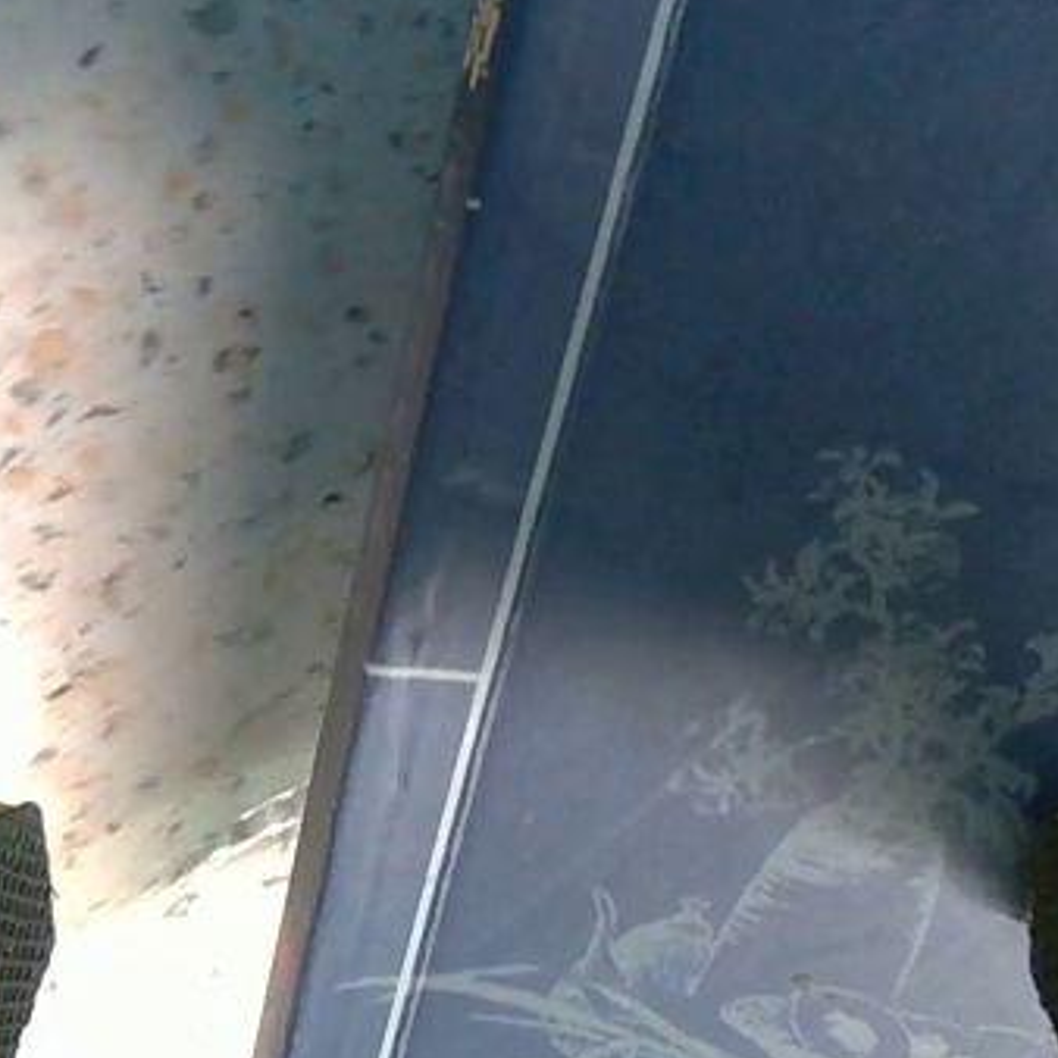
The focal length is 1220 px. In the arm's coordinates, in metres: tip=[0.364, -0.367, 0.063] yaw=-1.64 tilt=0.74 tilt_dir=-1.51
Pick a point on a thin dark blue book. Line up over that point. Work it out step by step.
Thin dark blue book: at (968, 377)
Spot straight below the gripper: (529, 868)
Error right in the image ≈ 0.021 m
Error up in the image ≈ 0.040 m
Image right, in the arm's axes = (cos(yaw), sin(yaw)) = (cos(-1.64), sin(-1.64)) = (-0.069, -0.998)
Image up, in the arm's axes = (-sin(yaw), cos(yaw)) = (0.998, -0.069)
Move = error right · image right + error up · image up = 0.021 · (-0.069, -0.998) + 0.040 · (0.998, -0.069) = (0.038, -0.024) m
Target = tip + move = (0.364, -0.367) + (0.038, -0.024) = (0.402, -0.391) m
Length of the move = √(0.038² + (-0.024)²) = 0.045 m
Lined up already (within 0.02 m)? 0.045 ≥ 0.02, so no
